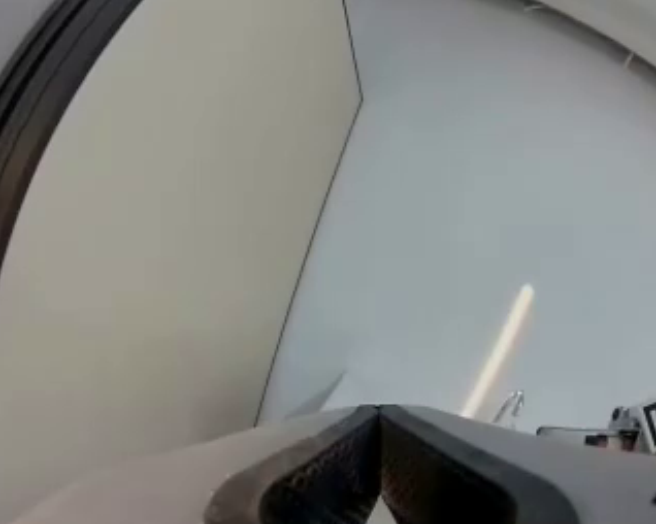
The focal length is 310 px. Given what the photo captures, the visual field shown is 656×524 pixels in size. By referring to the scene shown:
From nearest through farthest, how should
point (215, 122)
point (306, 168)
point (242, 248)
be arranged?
1. point (215, 122)
2. point (242, 248)
3. point (306, 168)

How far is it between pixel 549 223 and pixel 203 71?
46.70 inches

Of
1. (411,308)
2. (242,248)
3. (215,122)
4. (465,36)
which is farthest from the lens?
(465,36)

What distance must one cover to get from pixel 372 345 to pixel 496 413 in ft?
1.645

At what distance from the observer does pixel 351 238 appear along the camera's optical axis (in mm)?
1140

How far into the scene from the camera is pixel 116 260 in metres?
0.418

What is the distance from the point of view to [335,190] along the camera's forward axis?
46.64 inches

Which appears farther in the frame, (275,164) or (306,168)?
(306,168)

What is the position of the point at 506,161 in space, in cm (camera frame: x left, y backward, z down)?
(-69.4, -106.9, -40.0)

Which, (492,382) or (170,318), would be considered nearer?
(170,318)

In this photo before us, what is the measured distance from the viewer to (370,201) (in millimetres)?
1151

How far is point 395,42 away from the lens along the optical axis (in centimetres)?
126.1

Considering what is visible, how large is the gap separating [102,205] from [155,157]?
10.8 cm

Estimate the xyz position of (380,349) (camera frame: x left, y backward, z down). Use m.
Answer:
(-0.178, -1.051, 0.307)

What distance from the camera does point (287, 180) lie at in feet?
2.790

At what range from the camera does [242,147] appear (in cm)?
61.9

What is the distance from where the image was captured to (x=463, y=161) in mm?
1105

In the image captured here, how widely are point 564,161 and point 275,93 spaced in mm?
1137

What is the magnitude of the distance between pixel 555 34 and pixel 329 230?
1.549m

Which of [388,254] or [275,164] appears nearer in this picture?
[275,164]

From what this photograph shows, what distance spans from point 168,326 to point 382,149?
0.982 metres

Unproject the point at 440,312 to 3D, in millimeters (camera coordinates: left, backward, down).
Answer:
(-388, -1030, 179)

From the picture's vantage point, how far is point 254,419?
1.069 metres
